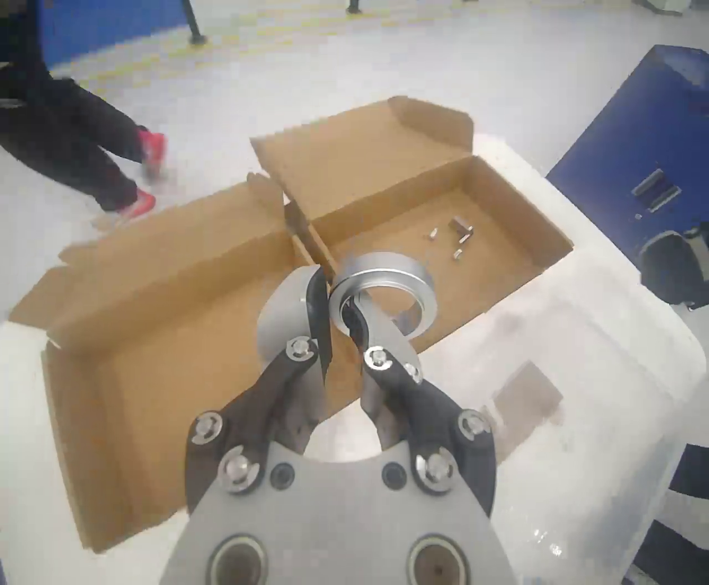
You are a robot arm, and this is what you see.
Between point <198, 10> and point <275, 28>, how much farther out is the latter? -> 0.31 m
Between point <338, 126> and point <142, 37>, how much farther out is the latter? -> 1.37 m
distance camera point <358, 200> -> 0.38 m
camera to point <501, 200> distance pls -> 0.43 m
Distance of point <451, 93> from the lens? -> 1.81 m
